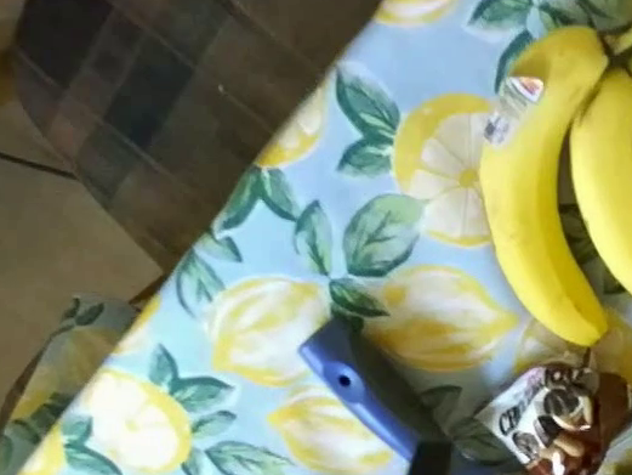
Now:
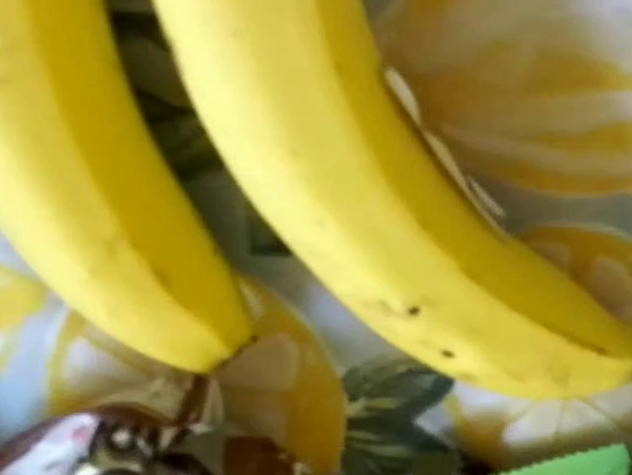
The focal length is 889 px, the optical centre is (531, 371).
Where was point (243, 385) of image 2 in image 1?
[600, 352]
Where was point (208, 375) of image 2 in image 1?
[591, 347]
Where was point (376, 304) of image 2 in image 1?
out of view
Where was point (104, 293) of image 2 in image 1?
[556, 316]
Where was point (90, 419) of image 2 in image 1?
[539, 370]
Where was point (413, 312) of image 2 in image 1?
out of view
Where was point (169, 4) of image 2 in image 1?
[586, 207]
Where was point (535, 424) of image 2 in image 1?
out of view
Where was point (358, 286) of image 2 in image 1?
out of view
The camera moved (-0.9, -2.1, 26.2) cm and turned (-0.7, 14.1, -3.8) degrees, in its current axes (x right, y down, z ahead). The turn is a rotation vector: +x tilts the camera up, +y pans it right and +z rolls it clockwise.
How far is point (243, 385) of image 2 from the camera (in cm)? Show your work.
Match in image 1: (600, 352)
Lens distortion: small
With the camera's turn undone = (600, 352) rotated by (0.7, -14.1, 3.8) degrees = (381, 338)
Parallax in x = 381 - 243 = 138 px
Pixels from centre = 381 - 531 = -150 px
Depth = (focal length * move right - pixels from centre * move ahead) / parallax = (889 * (-0.9) - (-150) * 26.2) / 138 = (-800.1 - (-3930)) / 138 = 3129.9 / 138 = 22.7 cm
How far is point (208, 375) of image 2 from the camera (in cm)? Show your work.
Match in image 1: (591, 347)
Lens distortion: small
With the camera's turn undone = (591, 347) rotated by (0.7, -14.1, 3.8) degrees = (372, 332)
Parallax in x = 372 - 208 = 164 px
Pixels from centre = 372 - 531 = -159 px
Depth = (focal length * move right - pixels from centre * move ahead) / parallax = (889 * (-0.9) - (-159) * 26.2) / 164 = (-800.1 - (-4165.8)) / 164 = 3365.7 / 164 = 20.5 cm
